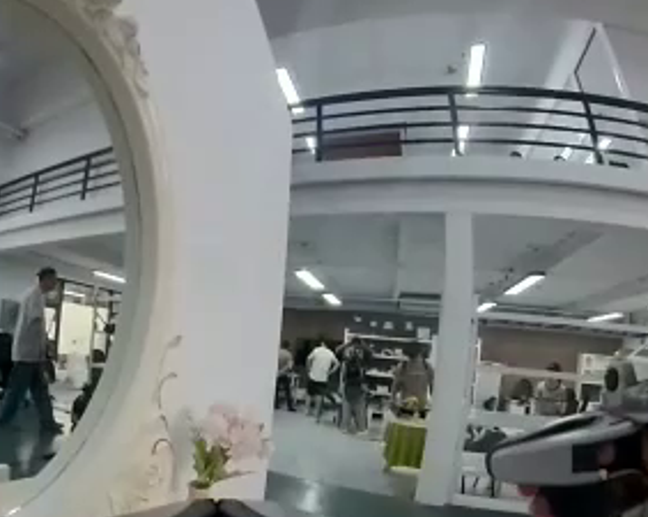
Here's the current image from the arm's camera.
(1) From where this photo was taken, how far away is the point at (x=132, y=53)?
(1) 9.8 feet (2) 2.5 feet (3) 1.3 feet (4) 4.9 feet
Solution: (3) 1.3 feet
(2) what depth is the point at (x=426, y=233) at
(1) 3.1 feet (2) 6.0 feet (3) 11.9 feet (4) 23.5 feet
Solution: (3) 11.9 feet
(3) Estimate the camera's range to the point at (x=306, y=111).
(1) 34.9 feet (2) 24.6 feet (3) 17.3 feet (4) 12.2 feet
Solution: (4) 12.2 feet
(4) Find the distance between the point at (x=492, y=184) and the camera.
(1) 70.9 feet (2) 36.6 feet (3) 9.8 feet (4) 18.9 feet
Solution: (3) 9.8 feet
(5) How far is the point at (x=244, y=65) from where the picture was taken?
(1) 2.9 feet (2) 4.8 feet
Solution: (1) 2.9 feet
